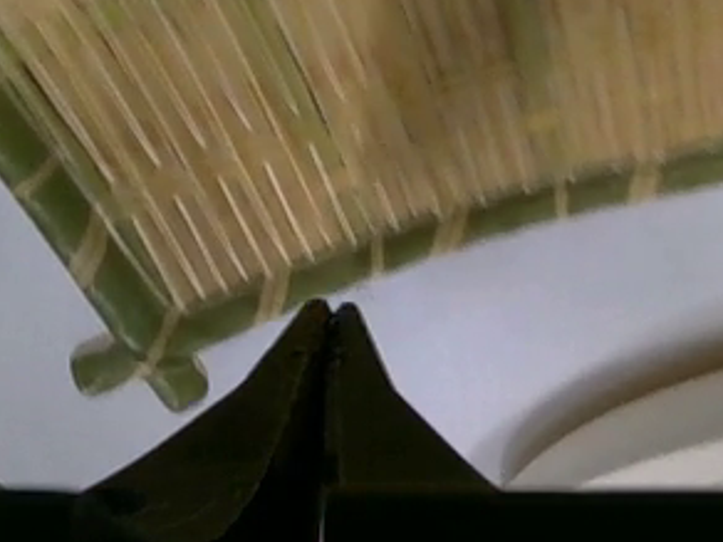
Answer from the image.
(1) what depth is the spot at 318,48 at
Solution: Approximately 146mm.
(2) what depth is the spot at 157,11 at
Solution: Approximately 139mm.
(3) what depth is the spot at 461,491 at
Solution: Approximately 36mm.
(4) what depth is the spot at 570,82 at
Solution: Approximately 153mm.
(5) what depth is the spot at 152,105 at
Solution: Approximately 154mm.
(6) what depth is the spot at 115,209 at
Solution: Approximately 168mm.
